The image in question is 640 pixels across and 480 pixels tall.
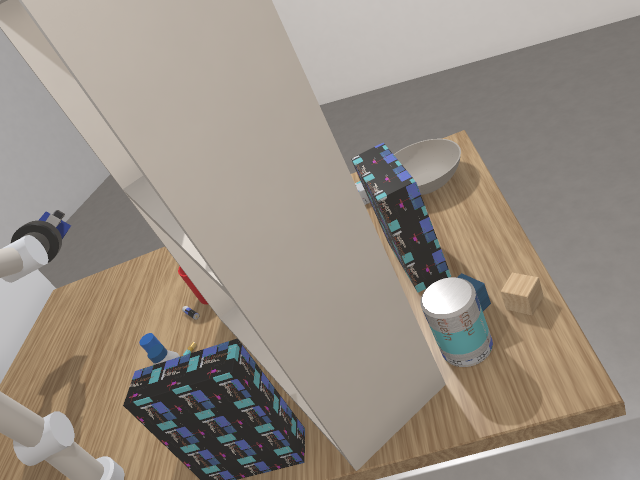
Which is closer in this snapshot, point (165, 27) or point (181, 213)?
point (165, 27)

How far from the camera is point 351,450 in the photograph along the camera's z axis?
26.84 inches

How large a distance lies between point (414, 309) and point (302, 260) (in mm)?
380

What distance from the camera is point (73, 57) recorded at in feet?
1.268

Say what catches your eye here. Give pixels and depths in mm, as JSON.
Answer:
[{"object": "cube", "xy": [522, 293], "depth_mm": 759}, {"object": "can", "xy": [457, 321], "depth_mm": 694}]

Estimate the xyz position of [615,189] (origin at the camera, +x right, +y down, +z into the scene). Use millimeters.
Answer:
(1148, -196, 2101)

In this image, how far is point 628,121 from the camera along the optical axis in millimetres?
2388

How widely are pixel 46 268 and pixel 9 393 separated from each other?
289.1 centimetres

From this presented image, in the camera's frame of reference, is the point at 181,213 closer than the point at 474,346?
Yes

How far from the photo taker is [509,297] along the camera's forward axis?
0.775 m

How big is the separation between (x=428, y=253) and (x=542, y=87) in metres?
2.439

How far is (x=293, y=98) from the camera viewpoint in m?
0.488

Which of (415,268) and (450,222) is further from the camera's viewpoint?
(450,222)

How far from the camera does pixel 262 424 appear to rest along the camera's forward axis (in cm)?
68.8

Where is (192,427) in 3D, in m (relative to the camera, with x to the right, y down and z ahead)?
(-0.163, 0.240, 0.691)

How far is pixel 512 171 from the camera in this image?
8.054 ft

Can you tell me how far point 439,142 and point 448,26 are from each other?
2.581 metres

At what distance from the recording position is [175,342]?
3.518ft
